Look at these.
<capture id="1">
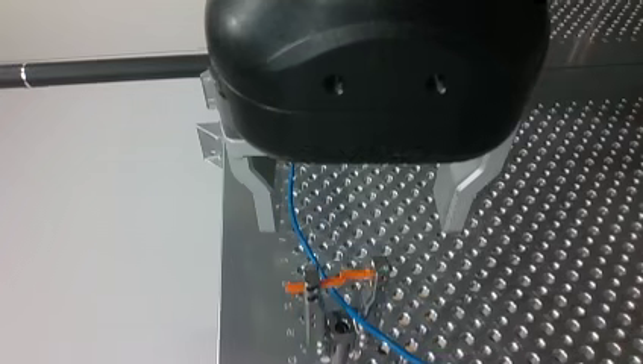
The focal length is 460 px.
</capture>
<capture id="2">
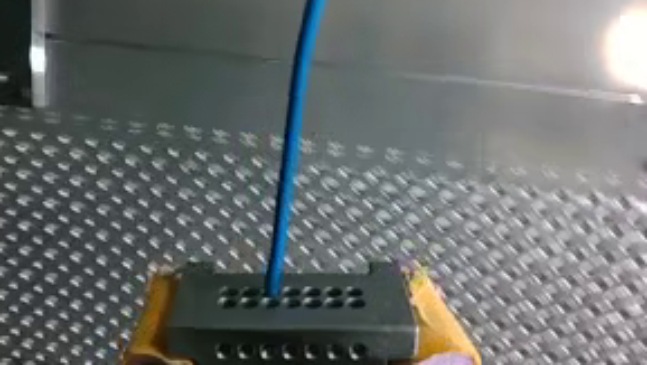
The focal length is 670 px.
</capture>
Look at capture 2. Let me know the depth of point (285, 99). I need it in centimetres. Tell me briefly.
The z-distance from the camera to point (285, 99) is 45.6 cm.
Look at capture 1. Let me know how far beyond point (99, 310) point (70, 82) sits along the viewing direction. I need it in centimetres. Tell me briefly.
From the viewpoint, point (70, 82) is farther than point (99, 310) by approximately 23.5 cm.
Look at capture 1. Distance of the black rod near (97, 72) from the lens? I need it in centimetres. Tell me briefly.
From where the picture was taken, the black rod near (97, 72) is about 59.0 cm away.
